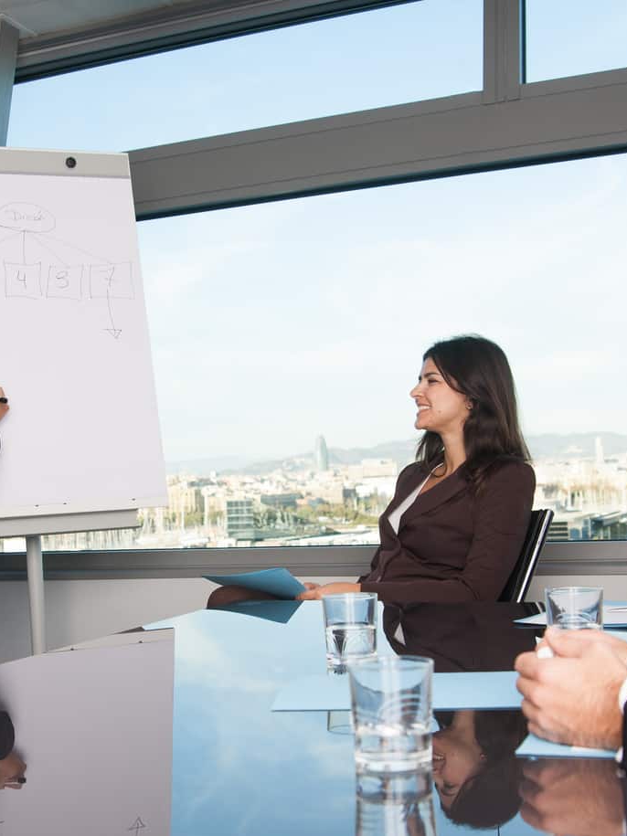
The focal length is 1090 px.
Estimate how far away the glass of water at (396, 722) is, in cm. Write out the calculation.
Edges: (391, 656), (391, 774)
Actual size ≈ 10.2 cm
Size in pixels = 774 − 656 = 118 px
Distance from the camera = focal length × actual size / size in pixels = 1090 × 10.2 / 118 = 94.2 cm
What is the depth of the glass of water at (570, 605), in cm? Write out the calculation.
Edges: (545, 608), (603, 608)
Actual size ≈ 8.2 cm
Size in pixels = 603 − 545 = 58 px
Distance from the camera = focal length × actual size / size in pixels = 1090 × 8.2 / 58 = 154.1 cm
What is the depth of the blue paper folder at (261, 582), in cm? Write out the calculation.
Edges: (207, 580), (300, 580)
Actual size ≈ 22.9 cm
Size in pixels = 300 − 207 = 93 px
Distance from the camera = focal length × actual size / size in pixels = 1090 × 22.9 / 93 = 268.4 cm
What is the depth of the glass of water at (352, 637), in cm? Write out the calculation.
Edges: (342, 593), (342, 672)
Actual size ≈ 11.0 cm
Size in pixels = 672 − 593 = 79 px
Distance from the camera = focal length × actual size / size in pixels = 1090 × 11.0 / 79 = 151.8 cm
